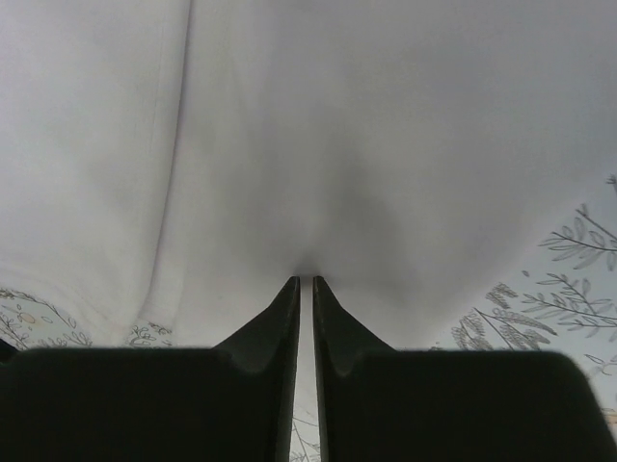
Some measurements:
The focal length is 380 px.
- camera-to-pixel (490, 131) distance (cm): 11
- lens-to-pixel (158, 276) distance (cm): 17
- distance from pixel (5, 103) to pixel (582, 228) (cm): 20
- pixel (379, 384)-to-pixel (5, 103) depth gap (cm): 10
